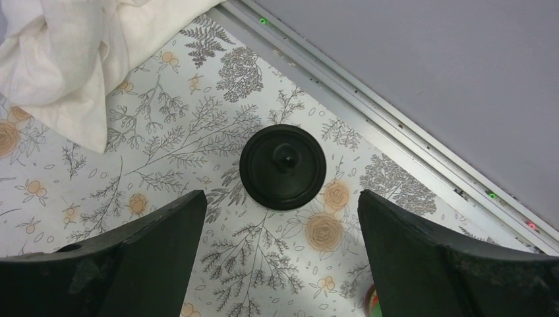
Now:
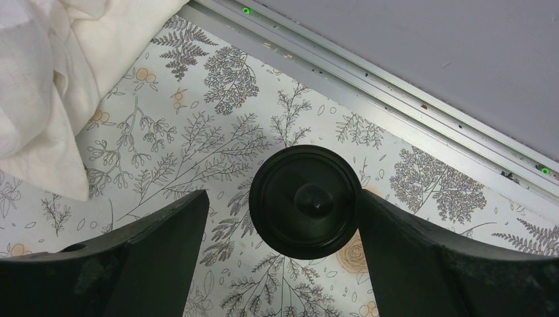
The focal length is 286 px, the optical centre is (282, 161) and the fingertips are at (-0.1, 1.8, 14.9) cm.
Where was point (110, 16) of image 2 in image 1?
[150, 5]
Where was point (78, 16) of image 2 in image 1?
[124, 1]
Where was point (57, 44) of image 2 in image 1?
[104, 20]
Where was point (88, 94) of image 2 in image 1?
[120, 65]
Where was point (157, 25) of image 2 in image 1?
[188, 19]
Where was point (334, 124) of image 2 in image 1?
[321, 125]
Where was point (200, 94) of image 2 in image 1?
[213, 81]
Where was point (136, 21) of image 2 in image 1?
[172, 13]
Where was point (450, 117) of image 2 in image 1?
[421, 139]
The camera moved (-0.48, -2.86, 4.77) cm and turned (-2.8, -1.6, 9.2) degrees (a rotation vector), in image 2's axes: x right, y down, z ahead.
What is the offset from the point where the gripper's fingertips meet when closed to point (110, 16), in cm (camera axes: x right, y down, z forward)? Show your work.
Match in image 1: (150, 5)
Lens distortion: small
Without the rotation = (150, 5) rotated by (2.8, 1.6, -9.2) degrees = (132, 12)
Disparity in x = 132 − 110 = 22 px
Pixels from centre = 132 − 282 = -150 px
Depth = (focal length × move right − pixels from centre × move ahead) ÷ disparity = (286 × (-0.48) − (-150) × 4.77) ÷ 22 = (-137.28 − (-715.5)) ÷ 22 = 578.22 ÷ 22 = 26.3 cm
Right of the camera ≈ -16.0 cm
Down from the camera ≈ -13.6 cm
From the fingertips = (right, down, depth) − fingertips = (-16.0, -13.6, 26.3) − (-0.1, 1.8, 14.9) = (-15.9, -15.4, 11.4) cm
Between the fingers? no
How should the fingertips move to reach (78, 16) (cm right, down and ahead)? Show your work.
Match in image 1: (124, 1)
Lens distortion: small
Without the rotation = (124, 1) rotated by (2.8, 1.6, -9.2) degrees = (105, 12)
Disparity in x = 105 − 78 = 27 px
Pixels from centre = 105 − 282 = -177 px
Depth = (focal length × move right − pixels from centre × move ahead) ÷ disparity = (286 × (-0.48) − (-177) × 4.77) ÷ 27 = (-137.28 − (-844.29)) ÷ 27 = 707.01 ÷ 27 = 26.2 cm
Right of the camera ≈ -18.9 cm
Down from the camera ≈ -13.5 cm
From the fingertips = (right, down, depth) − fingertips = (-18.9, -13.5, 26.2) − (-0.1, 1.8, 14.9) = (-18.8, -15.3, 11.3) cm
Between the fingers? no
